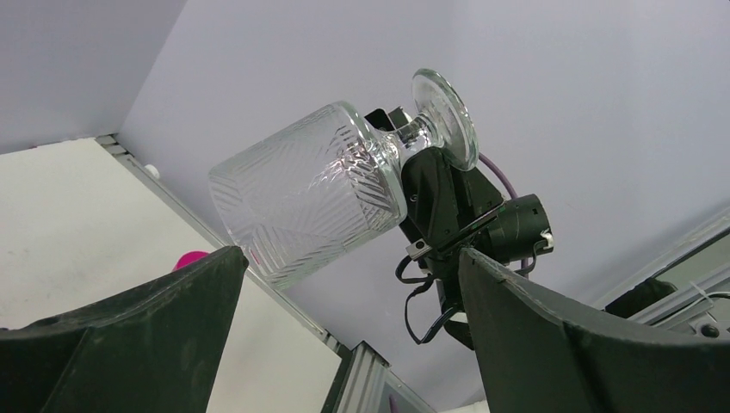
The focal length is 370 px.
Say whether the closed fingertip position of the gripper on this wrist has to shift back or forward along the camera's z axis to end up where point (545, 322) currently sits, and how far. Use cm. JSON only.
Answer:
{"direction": "back", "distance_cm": 7.1}

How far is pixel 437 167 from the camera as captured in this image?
204mm

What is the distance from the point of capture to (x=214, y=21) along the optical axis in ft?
2.312

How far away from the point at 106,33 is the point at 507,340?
761mm

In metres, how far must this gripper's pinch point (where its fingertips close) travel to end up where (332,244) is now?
0.008

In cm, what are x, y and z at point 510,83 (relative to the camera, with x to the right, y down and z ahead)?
(25.7, -22.2, 64.6)

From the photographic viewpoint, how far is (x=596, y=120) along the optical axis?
641 millimetres

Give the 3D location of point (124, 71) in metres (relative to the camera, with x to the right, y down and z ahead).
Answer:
(-0.458, -0.268, 0.708)

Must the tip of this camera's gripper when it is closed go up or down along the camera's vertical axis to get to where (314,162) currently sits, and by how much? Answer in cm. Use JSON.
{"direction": "up", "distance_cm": 3.6}

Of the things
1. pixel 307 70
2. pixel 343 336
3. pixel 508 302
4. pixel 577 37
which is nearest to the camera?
pixel 508 302

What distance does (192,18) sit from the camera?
71.2 centimetres

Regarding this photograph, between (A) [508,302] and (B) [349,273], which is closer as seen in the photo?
(A) [508,302]

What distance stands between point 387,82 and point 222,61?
0.331 m

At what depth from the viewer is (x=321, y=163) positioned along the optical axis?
14.6 centimetres

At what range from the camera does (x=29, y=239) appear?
549 millimetres

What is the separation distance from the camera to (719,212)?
25.41 inches

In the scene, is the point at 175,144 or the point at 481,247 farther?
the point at 175,144

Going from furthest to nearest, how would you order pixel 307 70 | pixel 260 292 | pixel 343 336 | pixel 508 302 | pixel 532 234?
pixel 343 336 > pixel 260 292 > pixel 307 70 > pixel 532 234 > pixel 508 302

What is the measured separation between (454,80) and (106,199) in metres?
0.673

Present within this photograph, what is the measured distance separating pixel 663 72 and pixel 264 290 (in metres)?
0.832

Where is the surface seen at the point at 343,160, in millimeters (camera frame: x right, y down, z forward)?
(-7, -20, 145)

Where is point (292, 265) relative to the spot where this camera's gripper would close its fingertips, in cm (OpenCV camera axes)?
(-2.3, 0.5, 0.1)

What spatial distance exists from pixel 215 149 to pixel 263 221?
72.5cm

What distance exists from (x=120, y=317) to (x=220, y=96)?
764 mm

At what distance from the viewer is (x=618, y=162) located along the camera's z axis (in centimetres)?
65.6

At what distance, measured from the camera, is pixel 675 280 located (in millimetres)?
727

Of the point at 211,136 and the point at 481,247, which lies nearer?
the point at 481,247
